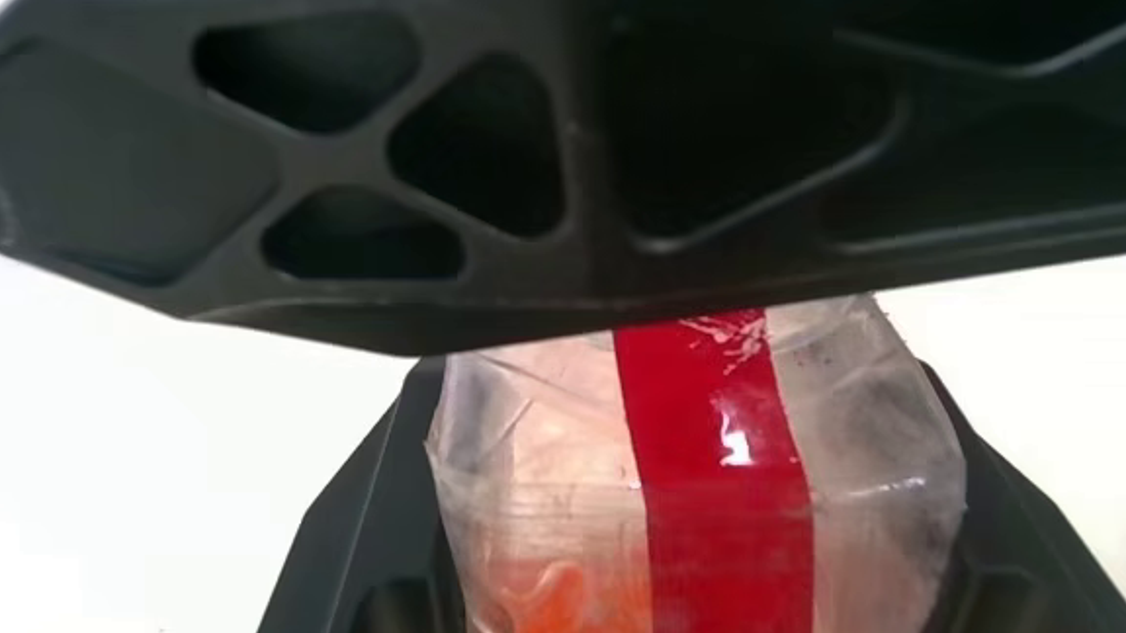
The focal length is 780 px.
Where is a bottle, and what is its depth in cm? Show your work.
Pixel: (689, 559)
Opposite edges: (457, 570), (962, 507)
Apparent size = sqrt((962 - 457)**2 + (570 - 507)**2) = 509 px
Real size ~ 4.0 cm
Distance from the camera = focal length * real size / apparent size = 780 * 4.0 / 509 = 6.1 cm
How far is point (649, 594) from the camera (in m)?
0.060
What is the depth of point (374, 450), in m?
0.070
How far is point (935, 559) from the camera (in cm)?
6.0
